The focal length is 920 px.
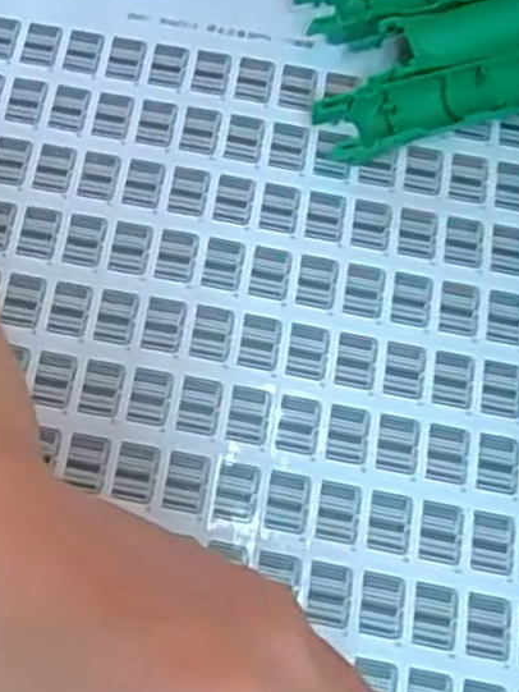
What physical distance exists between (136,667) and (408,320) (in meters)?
0.143

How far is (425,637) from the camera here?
23.7 cm

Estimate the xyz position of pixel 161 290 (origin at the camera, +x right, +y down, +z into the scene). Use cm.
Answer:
(-2.7, -1.5, 24.9)

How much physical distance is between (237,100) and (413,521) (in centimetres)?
12.7

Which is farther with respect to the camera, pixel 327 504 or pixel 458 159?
pixel 458 159

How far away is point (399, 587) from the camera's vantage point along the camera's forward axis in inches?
9.39

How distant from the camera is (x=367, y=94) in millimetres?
265

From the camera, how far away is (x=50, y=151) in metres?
0.257

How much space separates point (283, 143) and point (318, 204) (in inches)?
0.83

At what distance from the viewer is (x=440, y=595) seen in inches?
9.45

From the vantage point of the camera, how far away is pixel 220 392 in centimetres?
24.4

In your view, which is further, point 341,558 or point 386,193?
point 386,193

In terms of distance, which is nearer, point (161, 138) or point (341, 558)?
point (341, 558)

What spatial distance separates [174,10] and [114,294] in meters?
0.094

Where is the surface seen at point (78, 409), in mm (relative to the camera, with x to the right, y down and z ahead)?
(-48, 17, 240)

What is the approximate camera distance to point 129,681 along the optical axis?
0.458 ft

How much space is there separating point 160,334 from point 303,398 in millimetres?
41

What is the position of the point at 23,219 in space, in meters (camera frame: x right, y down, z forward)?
(-0.067, -0.036, 0.251)

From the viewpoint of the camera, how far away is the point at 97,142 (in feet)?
0.853

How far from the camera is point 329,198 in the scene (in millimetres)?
265

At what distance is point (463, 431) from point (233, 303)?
0.068 m
